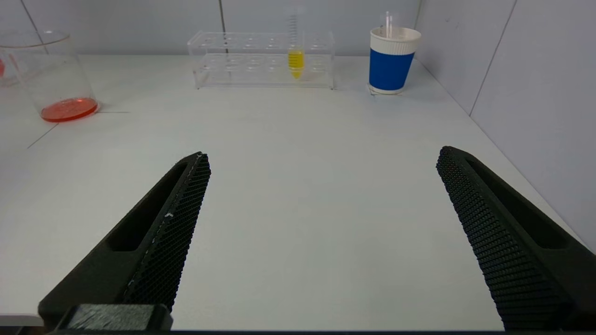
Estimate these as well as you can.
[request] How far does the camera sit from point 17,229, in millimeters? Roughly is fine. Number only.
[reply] 274
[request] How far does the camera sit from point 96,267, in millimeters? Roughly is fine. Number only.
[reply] 71
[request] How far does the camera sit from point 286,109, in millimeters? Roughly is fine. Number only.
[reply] 459
